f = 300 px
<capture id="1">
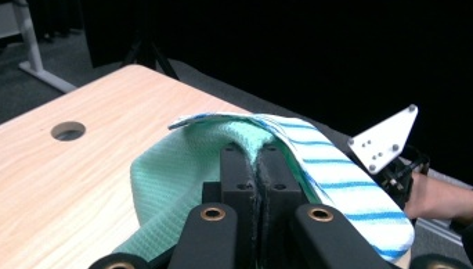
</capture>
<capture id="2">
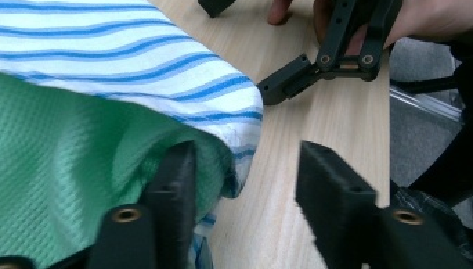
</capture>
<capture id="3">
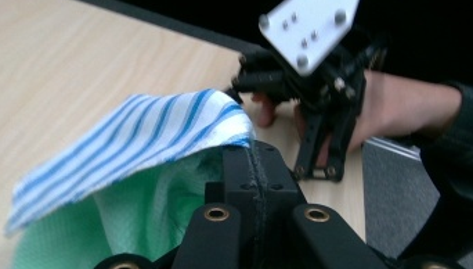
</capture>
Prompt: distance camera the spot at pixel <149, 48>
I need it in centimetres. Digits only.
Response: 36.1

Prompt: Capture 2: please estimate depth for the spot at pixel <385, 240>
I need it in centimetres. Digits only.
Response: 6.5

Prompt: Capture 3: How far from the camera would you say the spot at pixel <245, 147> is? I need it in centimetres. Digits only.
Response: 12.1

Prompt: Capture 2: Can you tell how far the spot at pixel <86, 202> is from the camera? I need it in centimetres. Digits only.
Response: 10.5

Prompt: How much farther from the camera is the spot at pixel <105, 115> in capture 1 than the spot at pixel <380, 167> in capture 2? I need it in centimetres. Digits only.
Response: 29.8

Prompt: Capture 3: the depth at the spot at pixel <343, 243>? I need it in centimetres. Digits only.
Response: 6.2

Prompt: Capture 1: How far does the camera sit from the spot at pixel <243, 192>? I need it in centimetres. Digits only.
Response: 7.9

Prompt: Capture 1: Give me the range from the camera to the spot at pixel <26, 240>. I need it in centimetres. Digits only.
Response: 31.2

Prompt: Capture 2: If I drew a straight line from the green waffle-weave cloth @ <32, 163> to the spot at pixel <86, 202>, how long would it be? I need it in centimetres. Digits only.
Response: 3.7

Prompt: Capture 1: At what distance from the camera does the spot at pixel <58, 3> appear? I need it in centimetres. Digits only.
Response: 203.8

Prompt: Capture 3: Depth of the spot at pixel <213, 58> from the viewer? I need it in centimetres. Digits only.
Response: 37.3

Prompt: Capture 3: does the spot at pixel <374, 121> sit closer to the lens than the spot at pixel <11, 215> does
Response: No

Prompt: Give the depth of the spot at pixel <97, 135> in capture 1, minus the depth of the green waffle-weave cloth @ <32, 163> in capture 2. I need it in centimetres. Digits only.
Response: 34.5

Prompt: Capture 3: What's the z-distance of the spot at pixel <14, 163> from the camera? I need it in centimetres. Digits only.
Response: 22.4

